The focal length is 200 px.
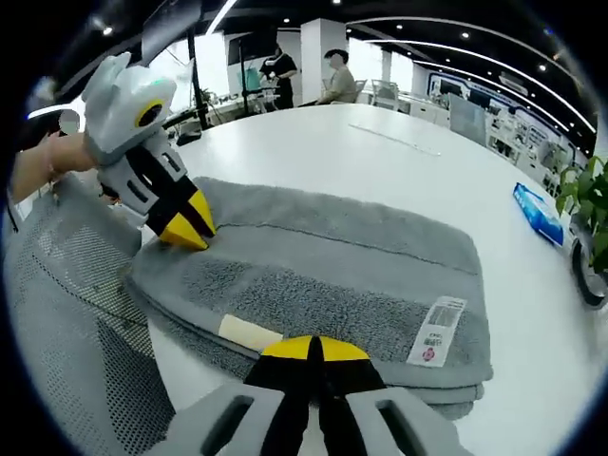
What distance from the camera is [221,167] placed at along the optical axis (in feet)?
1.032

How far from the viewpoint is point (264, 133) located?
0.472 meters

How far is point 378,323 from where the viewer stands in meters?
0.114

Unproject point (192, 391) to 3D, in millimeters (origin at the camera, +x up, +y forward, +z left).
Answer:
(-101, 85, 79)

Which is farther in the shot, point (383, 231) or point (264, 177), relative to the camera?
point (264, 177)

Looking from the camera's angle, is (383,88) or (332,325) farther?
(383,88)

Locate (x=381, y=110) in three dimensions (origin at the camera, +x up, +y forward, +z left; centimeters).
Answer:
(70.5, 87.8, -38.1)

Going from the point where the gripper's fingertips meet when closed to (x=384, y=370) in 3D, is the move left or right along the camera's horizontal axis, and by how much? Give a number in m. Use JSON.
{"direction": "right", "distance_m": 0.031}

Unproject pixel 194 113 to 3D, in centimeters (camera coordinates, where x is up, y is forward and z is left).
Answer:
(54.9, 62.8, 51.1)

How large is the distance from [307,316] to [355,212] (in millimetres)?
119

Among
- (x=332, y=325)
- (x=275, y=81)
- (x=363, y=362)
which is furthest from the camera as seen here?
(x=275, y=81)

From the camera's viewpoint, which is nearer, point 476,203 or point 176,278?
point 176,278

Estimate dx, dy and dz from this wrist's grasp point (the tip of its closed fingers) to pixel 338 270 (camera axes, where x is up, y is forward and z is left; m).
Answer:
(0.032, 0.020, -0.009)

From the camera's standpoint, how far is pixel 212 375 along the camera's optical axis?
0.313 feet

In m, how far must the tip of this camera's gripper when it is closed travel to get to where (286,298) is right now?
0.032

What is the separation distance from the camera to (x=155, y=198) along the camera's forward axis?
0.128 meters

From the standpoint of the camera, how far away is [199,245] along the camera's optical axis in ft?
0.526

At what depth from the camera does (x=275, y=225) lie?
0.611 ft

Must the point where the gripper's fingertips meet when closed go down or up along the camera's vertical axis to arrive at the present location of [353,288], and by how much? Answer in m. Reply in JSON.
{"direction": "up", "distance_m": 0.021}

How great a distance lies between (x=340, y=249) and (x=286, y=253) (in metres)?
0.045

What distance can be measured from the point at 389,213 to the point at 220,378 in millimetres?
206

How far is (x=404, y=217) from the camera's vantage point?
0.622 feet

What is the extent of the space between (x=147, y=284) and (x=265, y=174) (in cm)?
22.1

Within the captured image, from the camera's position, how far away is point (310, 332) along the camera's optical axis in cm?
11.3

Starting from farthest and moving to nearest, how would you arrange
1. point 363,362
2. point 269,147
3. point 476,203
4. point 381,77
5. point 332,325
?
point 381,77 → point 269,147 → point 476,203 → point 332,325 → point 363,362

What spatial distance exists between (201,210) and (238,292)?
93mm

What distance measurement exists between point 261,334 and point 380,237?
4.95 inches
